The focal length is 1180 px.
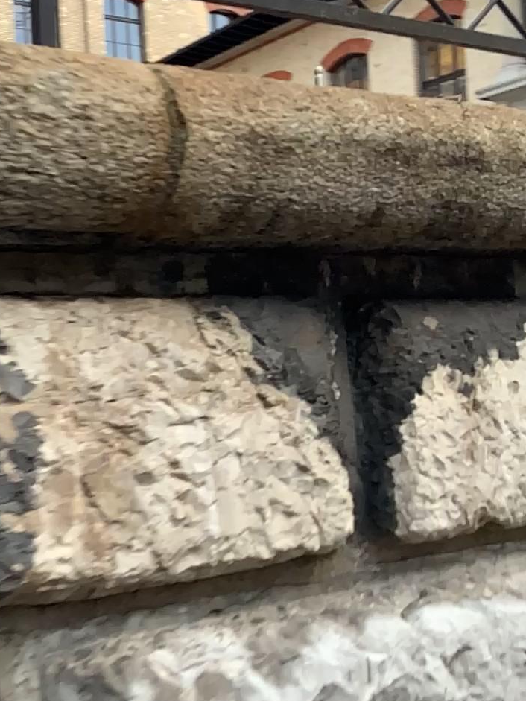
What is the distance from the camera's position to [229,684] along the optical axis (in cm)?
135

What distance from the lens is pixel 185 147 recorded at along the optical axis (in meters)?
1.25

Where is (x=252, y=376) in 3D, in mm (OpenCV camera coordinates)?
(-14, 32, 1452)

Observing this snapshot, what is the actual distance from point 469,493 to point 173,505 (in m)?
0.51

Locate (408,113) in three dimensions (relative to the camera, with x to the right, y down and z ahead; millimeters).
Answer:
(176, -288, 1455)

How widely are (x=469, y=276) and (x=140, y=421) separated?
0.71 meters

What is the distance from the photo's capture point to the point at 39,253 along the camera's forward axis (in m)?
1.34

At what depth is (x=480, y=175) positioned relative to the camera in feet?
5.10

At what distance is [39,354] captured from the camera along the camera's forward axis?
1.26 meters

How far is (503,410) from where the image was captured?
172cm

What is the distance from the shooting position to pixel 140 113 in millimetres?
1218

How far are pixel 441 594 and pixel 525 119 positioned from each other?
65cm

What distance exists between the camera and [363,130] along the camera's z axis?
1.40 m

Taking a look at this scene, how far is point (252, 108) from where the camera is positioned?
1.29 metres

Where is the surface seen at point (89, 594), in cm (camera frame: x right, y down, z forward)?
(-19, 27, 132)
